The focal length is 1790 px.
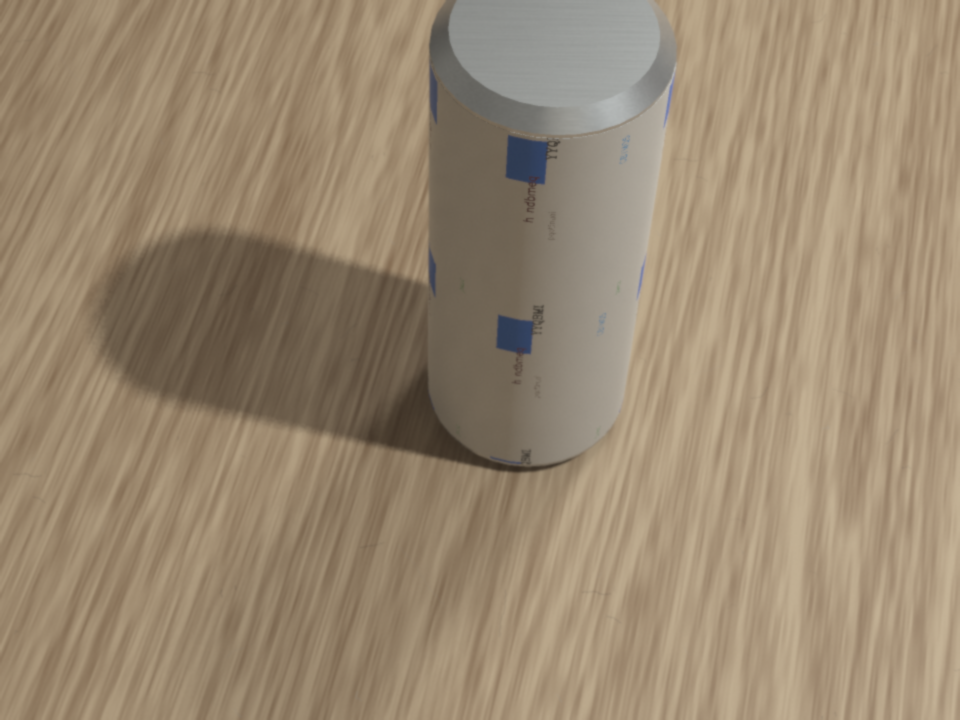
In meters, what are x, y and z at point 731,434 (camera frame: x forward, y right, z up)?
(0.482, 0.068, -0.020)

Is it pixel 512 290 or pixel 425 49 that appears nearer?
pixel 512 290

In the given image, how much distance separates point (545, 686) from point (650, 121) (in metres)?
0.144

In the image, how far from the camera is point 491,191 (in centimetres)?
38.7

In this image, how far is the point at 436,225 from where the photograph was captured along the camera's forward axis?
0.417m

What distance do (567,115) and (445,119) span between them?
0.030 metres

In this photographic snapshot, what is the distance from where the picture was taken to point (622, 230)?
40.2 cm

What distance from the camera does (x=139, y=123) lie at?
54.4 cm

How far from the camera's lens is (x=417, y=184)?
53.2 centimetres

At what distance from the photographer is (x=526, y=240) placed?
0.396 metres

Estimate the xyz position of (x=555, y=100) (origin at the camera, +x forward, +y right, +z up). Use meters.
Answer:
(0.368, 0.016, 0.053)

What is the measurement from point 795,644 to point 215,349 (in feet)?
0.575

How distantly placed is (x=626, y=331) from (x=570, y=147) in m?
0.083

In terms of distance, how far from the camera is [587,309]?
16.51 inches

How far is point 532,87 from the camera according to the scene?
14.58 inches

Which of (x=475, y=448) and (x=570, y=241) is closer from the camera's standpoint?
(x=570, y=241)

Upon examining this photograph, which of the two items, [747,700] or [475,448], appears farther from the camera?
[475,448]

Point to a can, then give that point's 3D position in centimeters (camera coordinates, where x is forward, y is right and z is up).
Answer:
[540, 215], at (38.9, 1.3, 3.1)
